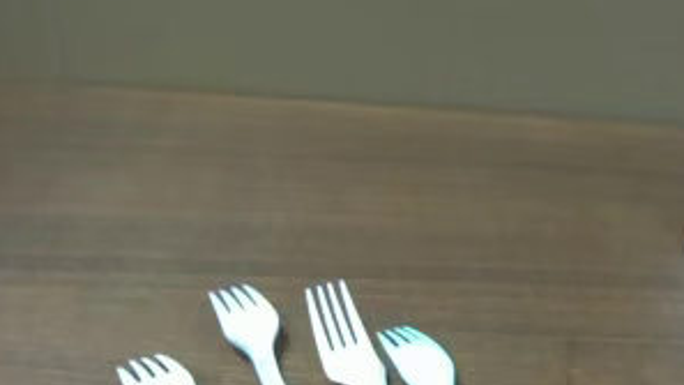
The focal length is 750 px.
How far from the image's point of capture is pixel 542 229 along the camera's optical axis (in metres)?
0.463

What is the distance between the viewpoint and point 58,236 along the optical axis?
444 mm

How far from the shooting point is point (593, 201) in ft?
1.616

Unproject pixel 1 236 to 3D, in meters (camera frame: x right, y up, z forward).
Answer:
(-0.196, -0.025, 0.442)

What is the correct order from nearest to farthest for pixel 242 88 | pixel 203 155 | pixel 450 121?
pixel 203 155, pixel 450 121, pixel 242 88

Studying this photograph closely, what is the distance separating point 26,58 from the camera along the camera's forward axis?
644mm

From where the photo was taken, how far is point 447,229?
1.509ft

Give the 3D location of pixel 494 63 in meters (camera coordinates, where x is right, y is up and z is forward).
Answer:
(0.124, 0.104, 0.602)

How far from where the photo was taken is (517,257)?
43.7cm

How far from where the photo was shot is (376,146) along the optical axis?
55.7 cm

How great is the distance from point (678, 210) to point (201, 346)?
32.2 cm

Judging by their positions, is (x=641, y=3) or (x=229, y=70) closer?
(x=641, y=3)

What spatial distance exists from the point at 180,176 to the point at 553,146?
0.277m

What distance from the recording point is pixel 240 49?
0.620 m

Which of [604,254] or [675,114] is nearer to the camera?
[604,254]

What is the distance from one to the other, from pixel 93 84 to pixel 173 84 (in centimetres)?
6.8

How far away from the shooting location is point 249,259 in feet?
1.407

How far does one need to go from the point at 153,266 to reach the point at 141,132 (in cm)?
17.4

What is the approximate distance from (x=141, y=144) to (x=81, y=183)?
0.065 meters

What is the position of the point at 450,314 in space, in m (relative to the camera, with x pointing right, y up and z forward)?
(0.057, -0.064, 0.389)

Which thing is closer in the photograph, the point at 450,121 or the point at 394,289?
the point at 394,289

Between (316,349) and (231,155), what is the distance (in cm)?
21.0

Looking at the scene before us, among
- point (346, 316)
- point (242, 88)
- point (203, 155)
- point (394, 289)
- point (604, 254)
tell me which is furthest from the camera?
point (242, 88)
